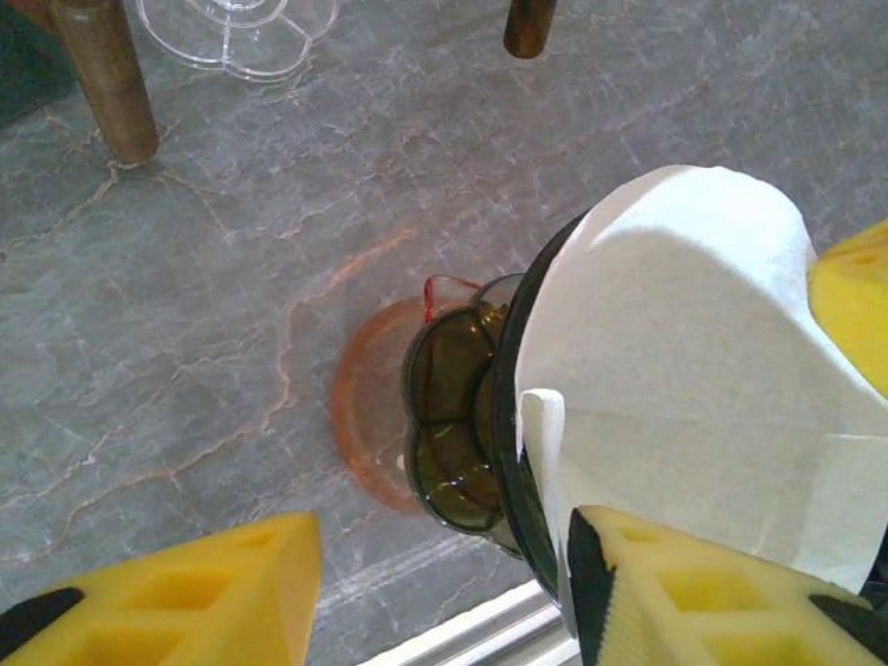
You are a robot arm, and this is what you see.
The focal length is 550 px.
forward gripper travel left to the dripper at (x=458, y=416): 7.9 centimetres.
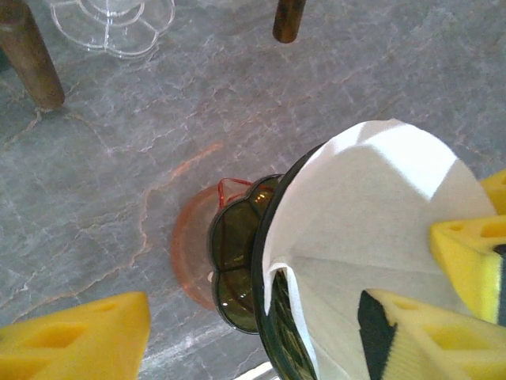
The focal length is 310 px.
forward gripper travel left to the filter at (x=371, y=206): 5.9 centimetres.
